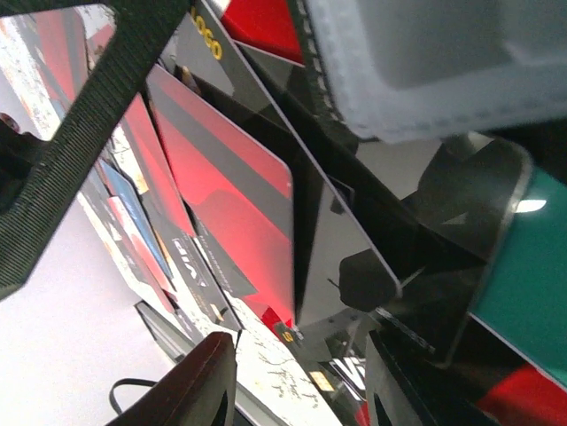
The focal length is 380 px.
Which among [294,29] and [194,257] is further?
[194,257]

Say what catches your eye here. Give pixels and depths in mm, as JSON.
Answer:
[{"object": "card holder", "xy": [453, 62], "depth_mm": 35}, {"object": "glossy black card", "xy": [470, 196], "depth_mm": 55}]

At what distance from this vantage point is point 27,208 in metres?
0.084

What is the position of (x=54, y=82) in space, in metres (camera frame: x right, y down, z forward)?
(-0.151, -0.086, 0.256)

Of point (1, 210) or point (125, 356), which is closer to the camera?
point (1, 210)

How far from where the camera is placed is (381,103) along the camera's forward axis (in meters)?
0.045

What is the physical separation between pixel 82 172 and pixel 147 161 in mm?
95

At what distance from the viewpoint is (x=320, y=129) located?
0.075 metres

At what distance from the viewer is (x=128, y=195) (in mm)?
246

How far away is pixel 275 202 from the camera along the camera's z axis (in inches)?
4.04

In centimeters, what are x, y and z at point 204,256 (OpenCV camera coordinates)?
(-3.8, 2.1, 18.6)

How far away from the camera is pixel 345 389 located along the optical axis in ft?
0.417

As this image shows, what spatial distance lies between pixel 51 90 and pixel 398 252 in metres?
0.298

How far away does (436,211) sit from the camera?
62 millimetres

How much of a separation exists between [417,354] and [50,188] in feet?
0.295

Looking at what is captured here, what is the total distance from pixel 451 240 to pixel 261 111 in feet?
0.164

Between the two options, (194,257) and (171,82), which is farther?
(194,257)

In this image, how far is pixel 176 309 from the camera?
1.091ft
